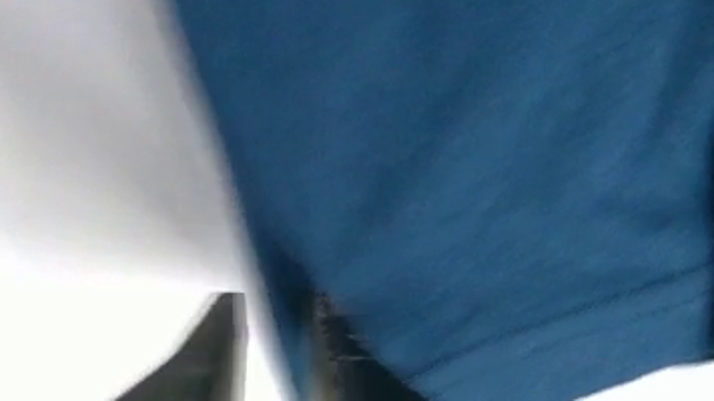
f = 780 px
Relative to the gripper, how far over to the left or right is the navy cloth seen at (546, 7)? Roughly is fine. right 5 centimetres
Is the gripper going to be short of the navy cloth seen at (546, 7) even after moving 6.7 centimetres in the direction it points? no
